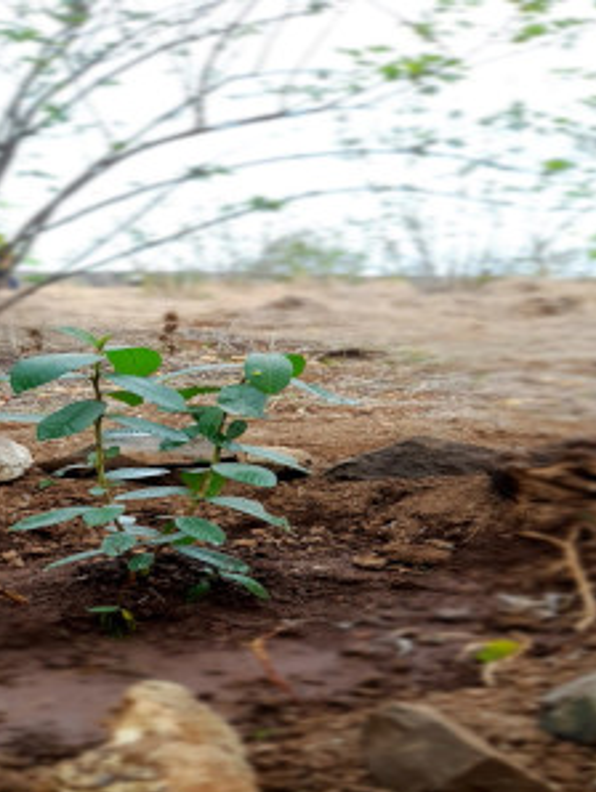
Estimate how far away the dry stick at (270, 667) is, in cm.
165.9
